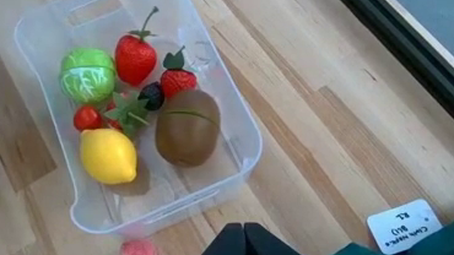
If the column index for the lemon were accidentally copied from the kiwi, would it be too small or too large, with columns numbered left to right? Format: JSON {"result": "too large"}
If a grasp were aimed at the exact centre of this view, on which side of the green ball would the gripper close, left or right? Format: JSON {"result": "right"}
If the kiwi tows the green ball behind it, which way is the pair heading in the image, left or right? Format: JSON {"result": "right"}
Are both of these false from the camera's view: 'the lemon is right of the gripper' and 'the gripper is left of the lemon'? Format: JSON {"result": "yes"}
